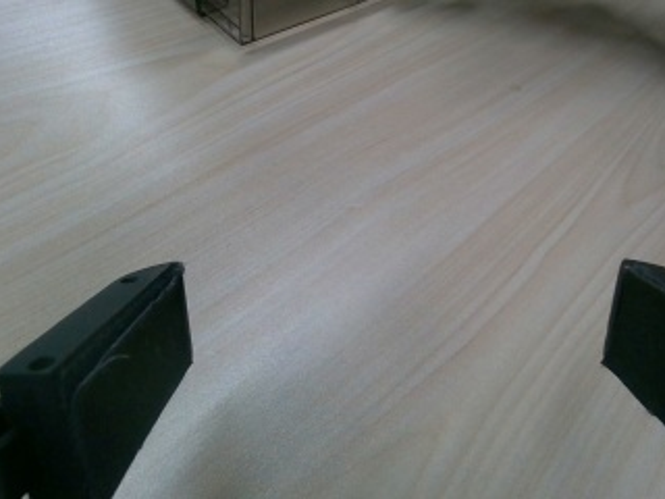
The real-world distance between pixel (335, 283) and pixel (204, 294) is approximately 4.4 cm.
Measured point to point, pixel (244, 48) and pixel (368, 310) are 14.6 cm apart.
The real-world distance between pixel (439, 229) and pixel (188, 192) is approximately 9.8 cm.
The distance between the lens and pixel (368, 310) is 15.5 cm.
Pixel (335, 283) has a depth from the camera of 15.9 cm.
